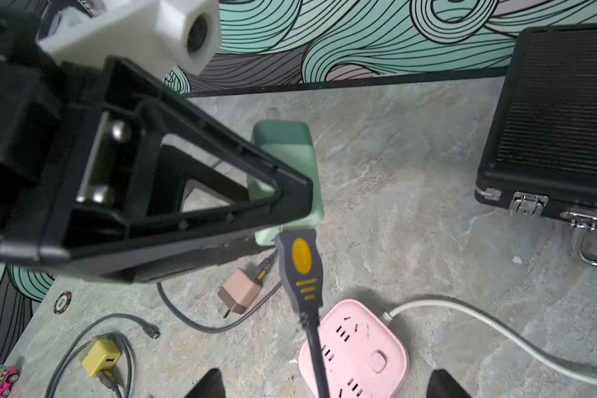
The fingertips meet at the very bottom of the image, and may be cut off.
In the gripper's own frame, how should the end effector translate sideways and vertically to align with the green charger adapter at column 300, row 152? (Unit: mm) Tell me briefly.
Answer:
Move 10 millimetres left and 57 millimetres up.
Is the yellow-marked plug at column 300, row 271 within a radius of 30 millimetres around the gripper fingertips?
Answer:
no
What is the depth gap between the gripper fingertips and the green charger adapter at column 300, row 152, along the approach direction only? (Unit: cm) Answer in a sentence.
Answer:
The approach-axis offset between the TCP and the green charger adapter at column 300, row 152 is 6.5 centimetres.
